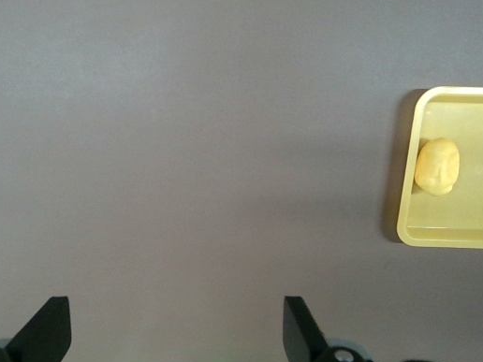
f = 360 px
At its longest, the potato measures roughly 9 cm.
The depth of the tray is 62 cm.
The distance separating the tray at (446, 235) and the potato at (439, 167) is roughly 14 cm.
